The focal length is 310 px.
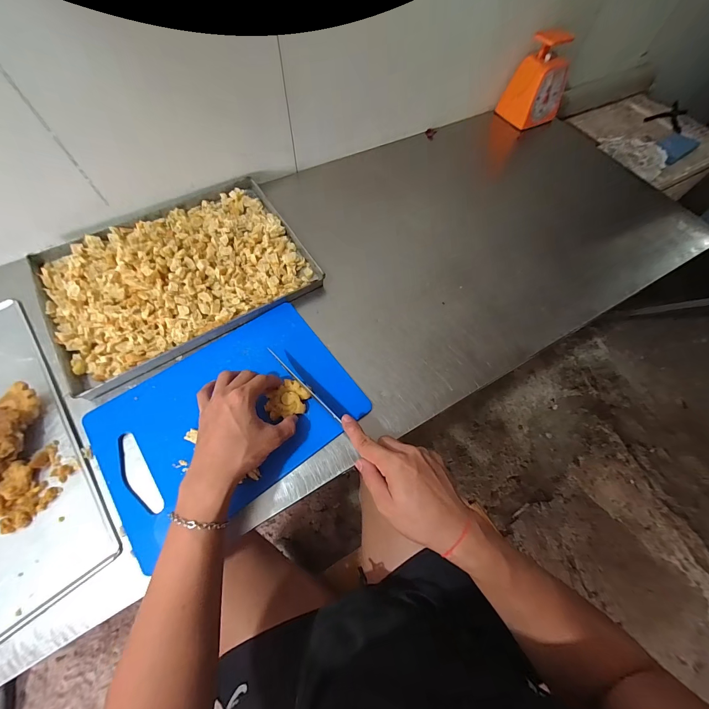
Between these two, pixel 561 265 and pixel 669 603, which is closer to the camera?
pixel 561 265

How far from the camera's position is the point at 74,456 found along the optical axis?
16.13 inches

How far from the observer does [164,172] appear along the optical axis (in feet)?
1.868

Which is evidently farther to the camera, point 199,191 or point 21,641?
point 199,191

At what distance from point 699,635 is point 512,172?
1.578 m

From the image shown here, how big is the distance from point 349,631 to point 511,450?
103.8 centimetres

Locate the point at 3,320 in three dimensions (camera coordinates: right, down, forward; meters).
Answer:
(-0.552, -0.053, 0.484)

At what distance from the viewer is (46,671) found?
33.44 inches

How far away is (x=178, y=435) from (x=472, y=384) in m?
0.438

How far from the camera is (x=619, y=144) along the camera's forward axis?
0.844 meters

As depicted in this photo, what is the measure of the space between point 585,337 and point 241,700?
1728 millimetres

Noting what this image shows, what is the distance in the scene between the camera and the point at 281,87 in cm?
55.8

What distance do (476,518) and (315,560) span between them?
88.6 cm

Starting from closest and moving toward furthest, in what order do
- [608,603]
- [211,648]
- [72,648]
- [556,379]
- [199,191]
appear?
[211,648]
[199,191]
[72,648]
[608,603]
[556,379]

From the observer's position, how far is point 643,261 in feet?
1.983

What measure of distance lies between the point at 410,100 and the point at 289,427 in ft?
2.452

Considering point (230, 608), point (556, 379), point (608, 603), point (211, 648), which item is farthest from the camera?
point (556, 379)

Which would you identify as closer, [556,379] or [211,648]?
[211,648]

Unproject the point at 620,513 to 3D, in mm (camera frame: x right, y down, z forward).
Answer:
(1003, 599, 1161)

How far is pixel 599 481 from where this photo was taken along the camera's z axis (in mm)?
1207

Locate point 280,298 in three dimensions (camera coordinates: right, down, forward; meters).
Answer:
(-0.126, -0.094, 0.522)

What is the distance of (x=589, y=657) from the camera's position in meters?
0.298

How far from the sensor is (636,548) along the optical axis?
3.657ft
